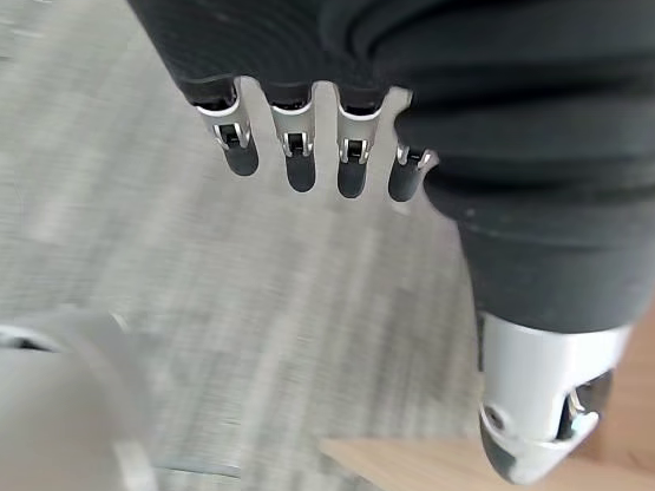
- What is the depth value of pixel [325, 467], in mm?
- It's about 624 mm away.
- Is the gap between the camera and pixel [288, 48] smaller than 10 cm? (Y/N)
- Y
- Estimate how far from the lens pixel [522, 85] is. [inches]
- Pixel [522, 85] sits about 1.8 in away.
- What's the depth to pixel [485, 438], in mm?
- I'd say 82 mm.
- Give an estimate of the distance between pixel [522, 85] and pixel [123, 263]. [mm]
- Approximately 616 mm.
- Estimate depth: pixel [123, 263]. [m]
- About 0.562 m from the camera.
